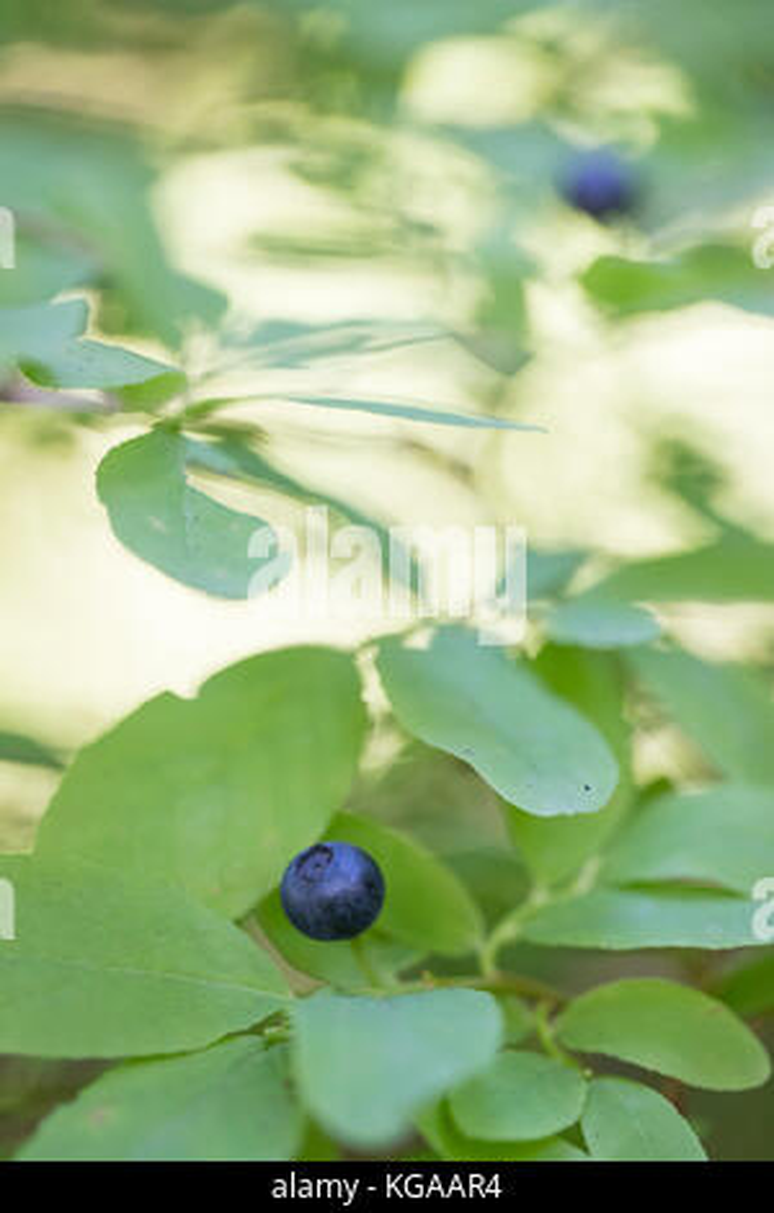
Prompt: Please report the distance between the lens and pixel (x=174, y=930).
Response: 15 cm

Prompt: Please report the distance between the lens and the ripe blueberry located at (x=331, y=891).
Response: 16 cm

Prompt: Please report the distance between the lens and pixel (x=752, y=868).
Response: 17 cm

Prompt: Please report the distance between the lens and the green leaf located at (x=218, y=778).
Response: 17 cm

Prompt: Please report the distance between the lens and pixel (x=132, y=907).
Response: 15 cm

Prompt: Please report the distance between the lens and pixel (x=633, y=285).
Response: 20 cm

